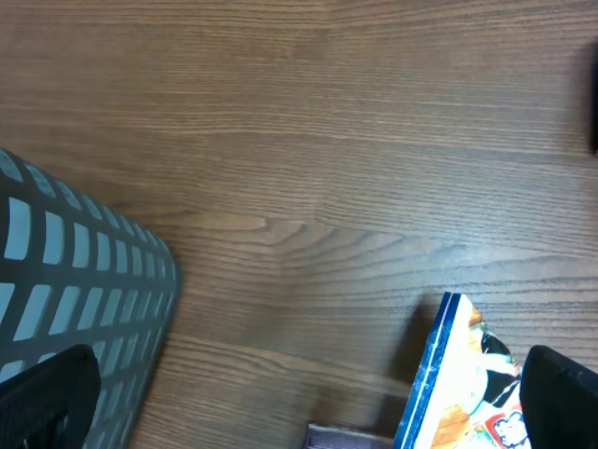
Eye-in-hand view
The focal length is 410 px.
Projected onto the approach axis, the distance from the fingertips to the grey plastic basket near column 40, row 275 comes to 8.5 centimetres.
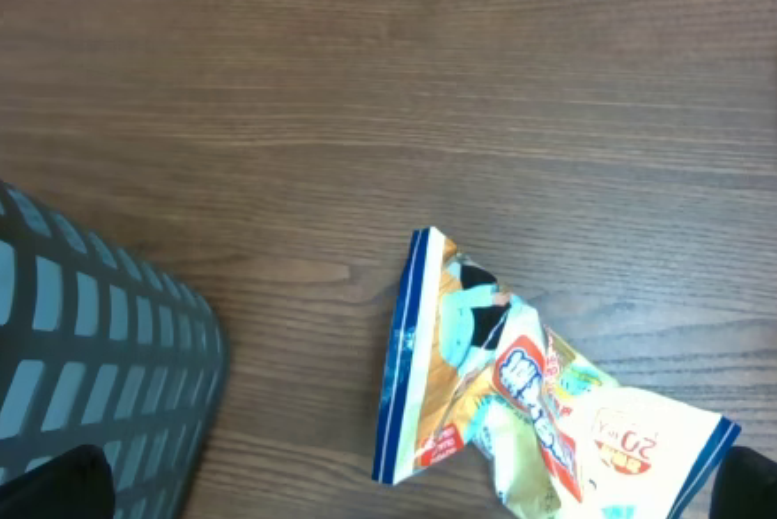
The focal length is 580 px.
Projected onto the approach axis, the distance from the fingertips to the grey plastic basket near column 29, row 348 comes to 8.4 centimetres.
